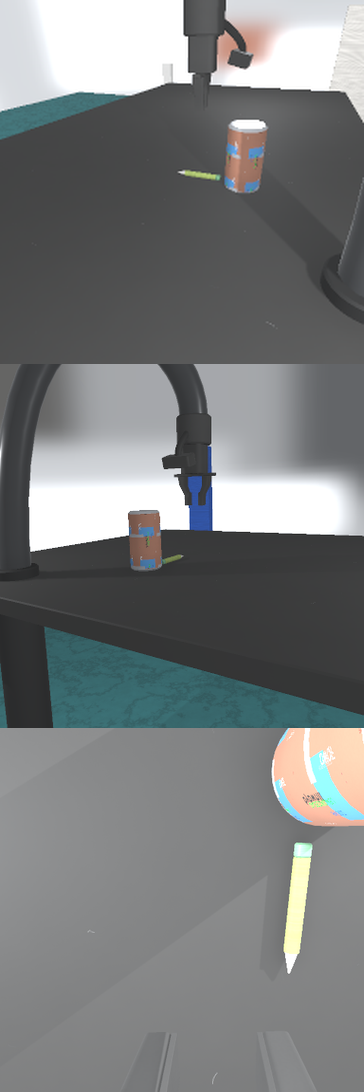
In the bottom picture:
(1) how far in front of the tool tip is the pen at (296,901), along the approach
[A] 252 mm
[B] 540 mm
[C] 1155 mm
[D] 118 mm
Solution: D
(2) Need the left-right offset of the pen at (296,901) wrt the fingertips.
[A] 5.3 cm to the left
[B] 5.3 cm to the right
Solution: B
